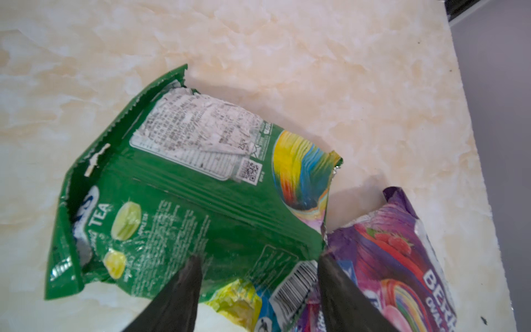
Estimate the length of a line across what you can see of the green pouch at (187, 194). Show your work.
Real span ≈ 13.6 cm
Endpoints: (67, 173), (323, 219)
Span in pixels = √((323 - 67)² + (219 - 173)²) = 260 px
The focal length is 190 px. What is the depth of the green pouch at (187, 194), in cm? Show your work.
Depth = focal length · real span / span in pixels = 190 · 13.6 / 260 = 9.9 cm
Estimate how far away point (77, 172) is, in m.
0.090
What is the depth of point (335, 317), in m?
0.079
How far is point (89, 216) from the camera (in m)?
0.088
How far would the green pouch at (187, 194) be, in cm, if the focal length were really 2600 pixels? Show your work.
Depth = focal length · real span / span in pixels = 2600 · 13.6 / 260 = 136.0 cm
